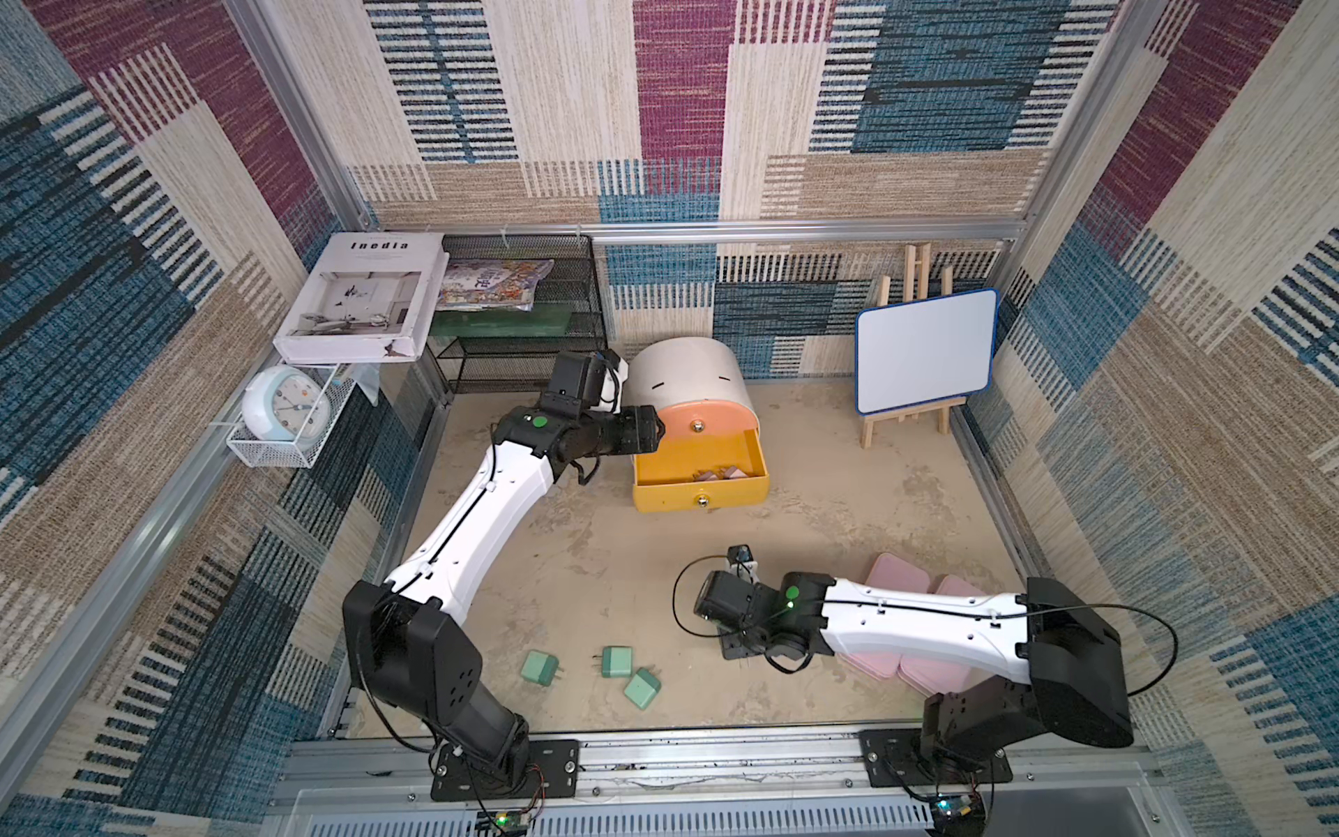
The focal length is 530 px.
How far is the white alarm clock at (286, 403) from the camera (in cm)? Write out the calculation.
Real size ~ 9.7 cm
Edge pixels: (286, 365), (286, 441)
Size in the image = 441 - 365 = 76 px
Depth = focal length * real size / size in the image = 530 * 9.7 / 76 = 67.6 cm
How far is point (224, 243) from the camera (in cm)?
67.3
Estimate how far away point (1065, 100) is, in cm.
81.8
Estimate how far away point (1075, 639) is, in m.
0.475
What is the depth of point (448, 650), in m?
0.432
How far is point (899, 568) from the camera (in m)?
0.912
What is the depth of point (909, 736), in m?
0.767
